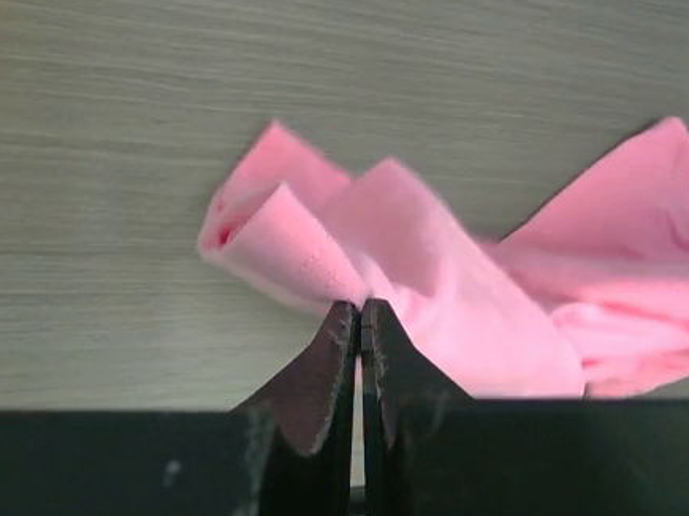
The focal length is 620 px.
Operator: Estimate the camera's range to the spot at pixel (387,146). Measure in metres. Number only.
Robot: 0.450
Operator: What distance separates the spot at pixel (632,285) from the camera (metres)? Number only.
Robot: 0.442
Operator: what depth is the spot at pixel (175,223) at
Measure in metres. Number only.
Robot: 0.403
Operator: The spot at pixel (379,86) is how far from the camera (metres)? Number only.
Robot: 0.447
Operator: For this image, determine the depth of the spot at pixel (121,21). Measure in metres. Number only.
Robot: 0.389
